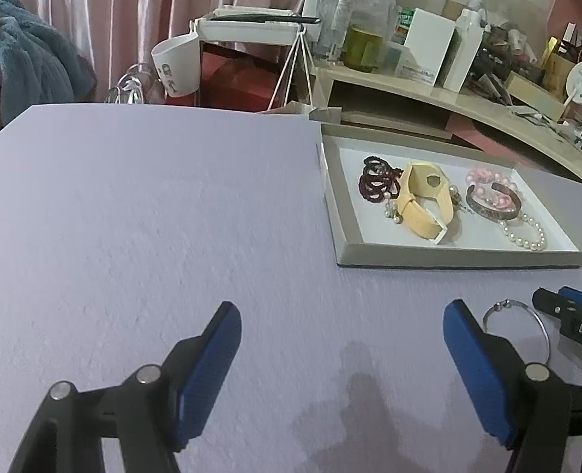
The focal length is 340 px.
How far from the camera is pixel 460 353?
92 millimetres

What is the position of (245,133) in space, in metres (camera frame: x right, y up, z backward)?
(-0.056, 0.118, -0.377)

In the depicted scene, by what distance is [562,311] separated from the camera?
7.45 inches

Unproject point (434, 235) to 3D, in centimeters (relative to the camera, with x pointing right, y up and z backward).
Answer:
(12.4, 0.0, -27.3)

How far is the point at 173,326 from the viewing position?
0.639 feet

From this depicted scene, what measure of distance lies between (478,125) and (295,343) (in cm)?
78.5

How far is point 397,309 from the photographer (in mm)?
224

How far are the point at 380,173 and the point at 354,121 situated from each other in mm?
443

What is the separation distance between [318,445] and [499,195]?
34.8 centimetres

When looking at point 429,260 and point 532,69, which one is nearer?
point 429,260

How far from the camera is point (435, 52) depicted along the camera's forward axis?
2.244 feet

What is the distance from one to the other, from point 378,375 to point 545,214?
333 millimetres

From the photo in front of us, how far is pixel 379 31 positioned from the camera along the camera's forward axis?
66.8 centimetres

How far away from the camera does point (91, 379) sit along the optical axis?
6.22 inches

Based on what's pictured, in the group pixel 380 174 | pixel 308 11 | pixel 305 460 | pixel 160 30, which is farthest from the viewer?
pixel 160 30

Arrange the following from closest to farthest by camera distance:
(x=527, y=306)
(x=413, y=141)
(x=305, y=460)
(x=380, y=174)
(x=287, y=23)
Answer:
(x=305, y=460), (x=527, y=306), (x=380, y=174), (x=413, y=141), (x=287, y=23)

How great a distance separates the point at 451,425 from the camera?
0.161 m

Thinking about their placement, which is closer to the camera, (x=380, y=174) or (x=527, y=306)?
(x=527, y=306)

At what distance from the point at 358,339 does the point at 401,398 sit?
0.157 ft

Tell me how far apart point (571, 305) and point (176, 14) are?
1.080 m

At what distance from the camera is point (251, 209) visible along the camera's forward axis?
28.2cm

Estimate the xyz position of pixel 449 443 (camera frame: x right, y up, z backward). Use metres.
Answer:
(0.087, -0.124, -0.153)

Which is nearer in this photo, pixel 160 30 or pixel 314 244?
pixel 314 244
